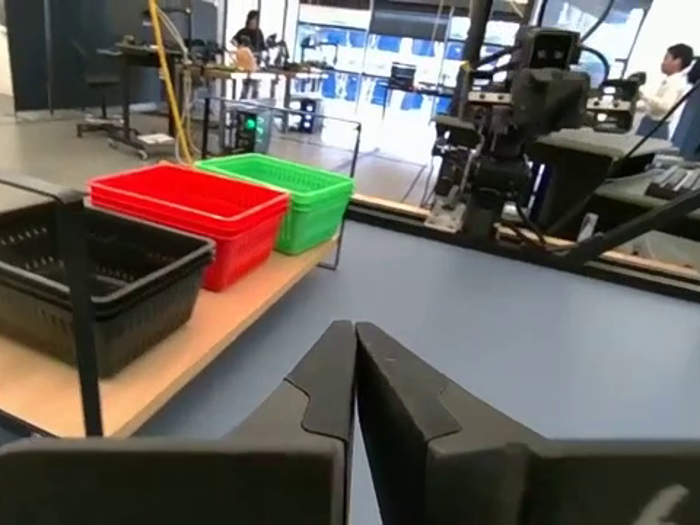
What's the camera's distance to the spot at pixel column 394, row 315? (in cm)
~51.7 cm

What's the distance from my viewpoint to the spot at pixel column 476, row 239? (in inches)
~30.1 in

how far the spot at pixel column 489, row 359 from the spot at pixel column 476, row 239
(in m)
~0.330 m

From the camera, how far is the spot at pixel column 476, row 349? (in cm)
~48.0 cm

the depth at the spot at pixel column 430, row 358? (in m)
~0.452 m

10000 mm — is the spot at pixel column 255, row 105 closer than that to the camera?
yes

